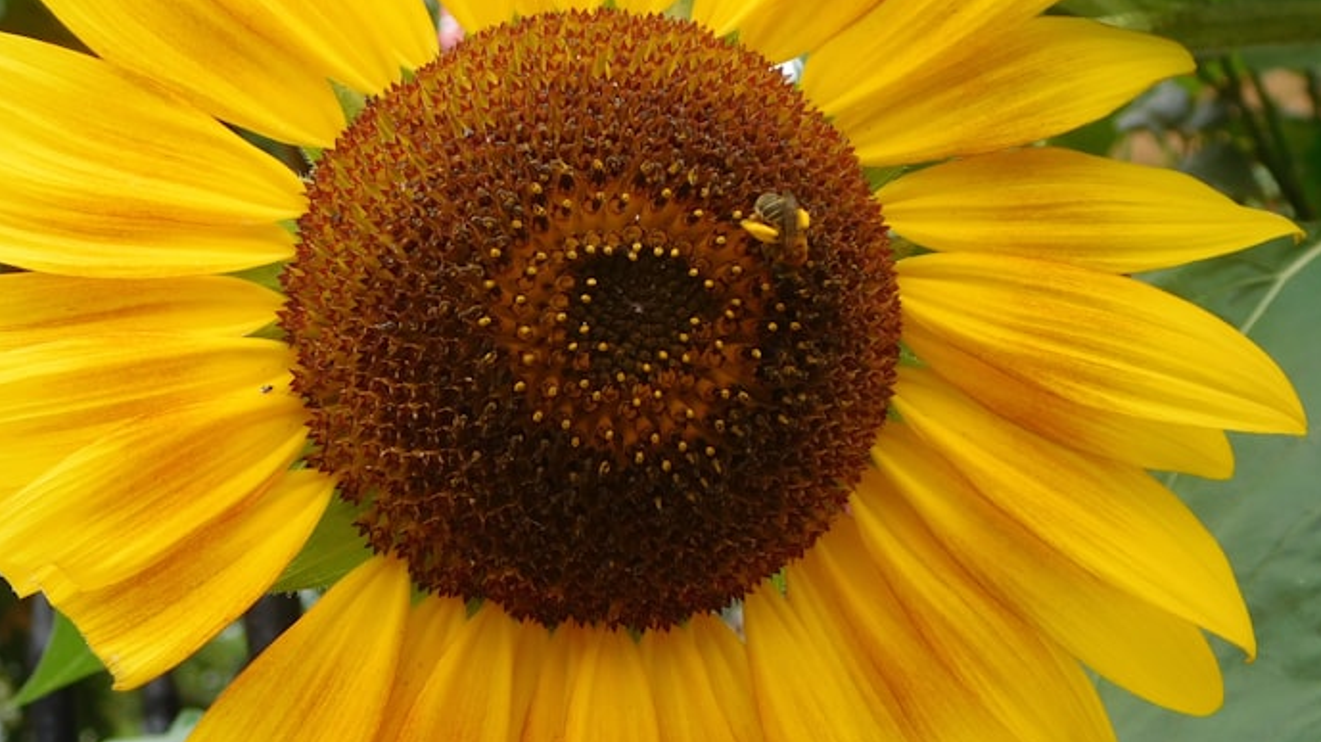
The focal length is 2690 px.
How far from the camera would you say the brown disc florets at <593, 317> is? 17.7 in
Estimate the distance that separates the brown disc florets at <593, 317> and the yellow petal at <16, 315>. 3.7 in
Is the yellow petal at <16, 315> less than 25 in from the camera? yes
